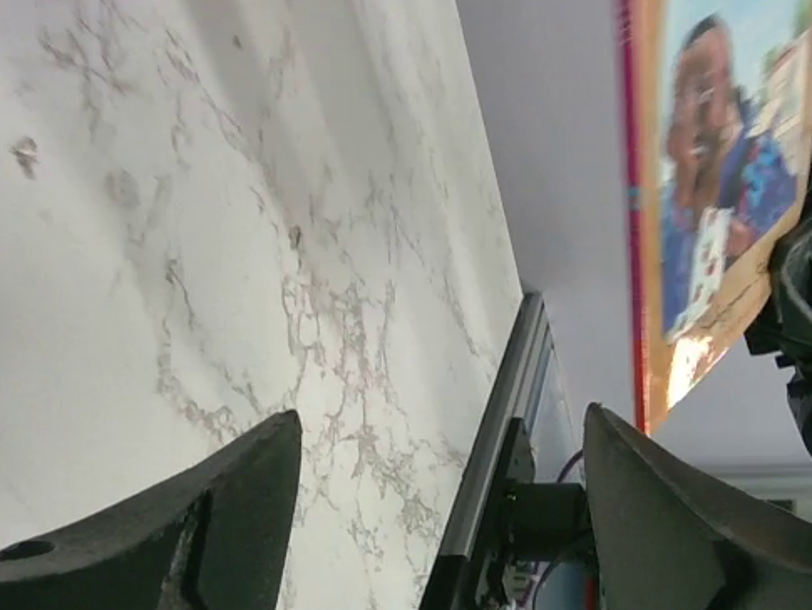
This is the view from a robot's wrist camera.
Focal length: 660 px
For someone standing behind the camera and looking the same way, is the marble seen at (201, 210) to their left or right? Answer in JSON.
Answer:
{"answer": "left"}
Sliding the marble seen at (201, 210) straight sideways out of the frame, which way is the longer trip, right or left? Answer in JSON.
Answer:
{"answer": "right"}
Suppose the arm on whichever side of the frame is closer handles the Kate DiCamillo book seen at (719, 14). Is that the left-side arm? Answer in JSON.
Answer:
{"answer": "no"}
